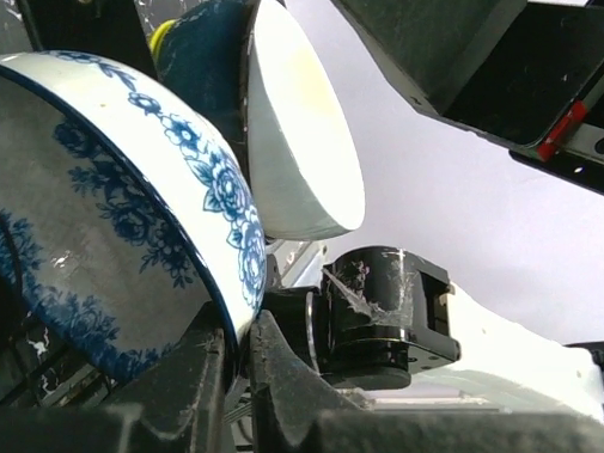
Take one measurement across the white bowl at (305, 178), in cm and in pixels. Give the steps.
True size ≈ 10.2 cm
Edge pixels: (261, 1), (321, 238)
Apparent size = √((321 − 261)² + (238 − 1)²) = 244 px
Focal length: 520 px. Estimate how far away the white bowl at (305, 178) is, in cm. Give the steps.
Distance from the camera = focal length × true size / apparent size = 520 × 10.2 / 244 = 21.7 cm
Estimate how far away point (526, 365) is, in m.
0.374
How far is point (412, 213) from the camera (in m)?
0.601
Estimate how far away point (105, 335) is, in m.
0.189
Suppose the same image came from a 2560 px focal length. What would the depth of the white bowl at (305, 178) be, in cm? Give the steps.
Distance from the camera = focal length × true size / apparent size = 2560 × 10.2 / 244 = 107.0 cm
